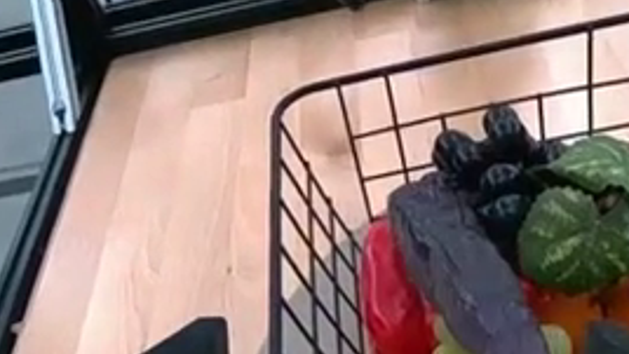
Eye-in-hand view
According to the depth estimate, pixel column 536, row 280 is 0.312m from the camera.
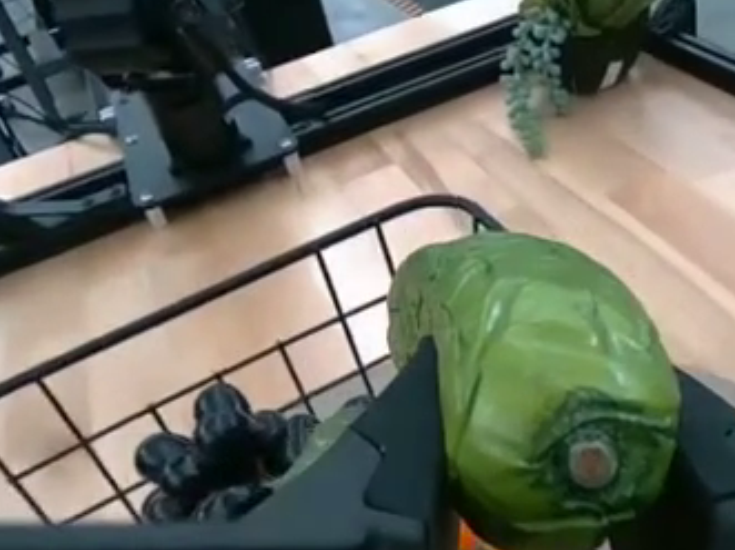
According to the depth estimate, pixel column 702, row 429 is 0.069m from the camera.
